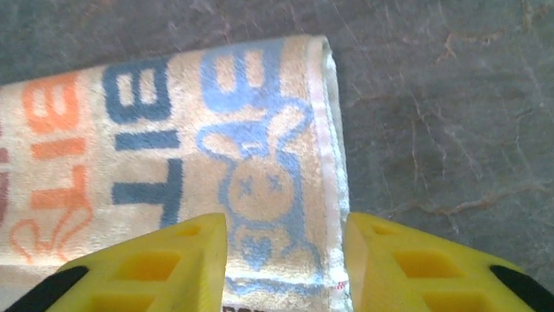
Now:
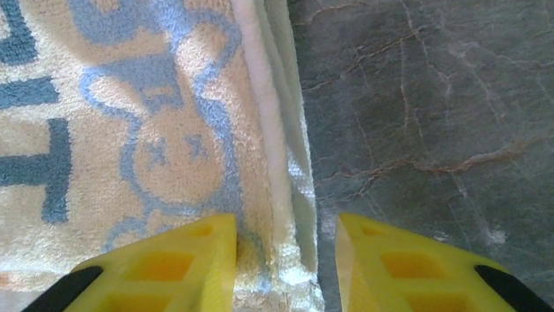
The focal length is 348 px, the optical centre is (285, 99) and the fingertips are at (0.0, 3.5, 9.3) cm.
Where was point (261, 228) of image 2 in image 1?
[317, 240]
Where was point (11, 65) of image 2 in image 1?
[151, 120]
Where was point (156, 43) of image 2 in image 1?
[256, 115]
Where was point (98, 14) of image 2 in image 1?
[221, 94]
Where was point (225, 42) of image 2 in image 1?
[303, 117]
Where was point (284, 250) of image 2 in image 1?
[334, 253]
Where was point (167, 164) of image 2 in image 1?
[253, 194]
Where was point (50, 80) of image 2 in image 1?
[176, 132]
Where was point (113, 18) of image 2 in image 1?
[230, 97]
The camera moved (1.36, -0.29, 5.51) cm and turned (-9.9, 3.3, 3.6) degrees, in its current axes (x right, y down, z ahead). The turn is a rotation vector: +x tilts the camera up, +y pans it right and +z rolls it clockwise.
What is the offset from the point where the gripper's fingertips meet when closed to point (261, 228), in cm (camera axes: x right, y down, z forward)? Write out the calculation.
In image 1: (317, 240)
Lens distortion: small
Corrected for the turn = (317, 240) rotated by (9.9, -3.3, -3.6) degrees = (302, 172)
Shift in y = 172 - 228 = -56 px
Pixels from centre = 172 - 99 = 73 px
Depth = (focal length × move down - pixels from centre × move ahead) / shift = (348 × (-0.29) - 73 × 5.51) / (-56) = (-100.92 - 402.23) / (-56) = -503.15 / (-56) = 9.0 cm
Right of the camera = (x - centre x) × depth / focal length = (261 - 285) × 9.0 / 348 = -0.6 cm
Down from the camera = (y - centre y) × depth / focal length = (228 - 99) × 9.0 / 348 = 3.3 cm
Offset = (right, down, depth) - fingertips = (-0.6, 3.3, 9.0) - (0.0, 3.5, 9.3) = (-0.6, -0.2, -0.3) cm
Between the fingers? yes
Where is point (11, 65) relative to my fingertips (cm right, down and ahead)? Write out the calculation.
In image 1: (151, 120)
Lens distortion: small
Corrected for the turn = (151, 120) rotated by (9.9, -3.3, -3.6) degrees = (127, 69)
Shift in x = 127 - 11 = 116 px
Pixels from centre = 127 - 285 = -158 px
Depth = (focal length × move right - pixels from centre × move ahead) / shift = (348 × 1.36 - (-158) × 5.51) / 116 = (473.28 - (-870.58)) / 116 = 1343.86 / 116 = 11.6 cm
Right of the camera = (x - centre x) × depth / focal length = (11 - 285) × 11.6 / 348 = -9.1 cm
Down from the camera = (y - centre y) × depth / focal length = (65 - 99) × 11.6 / 348 = -1.1 cm
Offset = (right, down, depth) - fingertips = (-9.1, -1.1, 11.6) - (0.0, 3.5, 9.3) = (-9.1, -4.6, 2.3) cm
Between the fingers? no
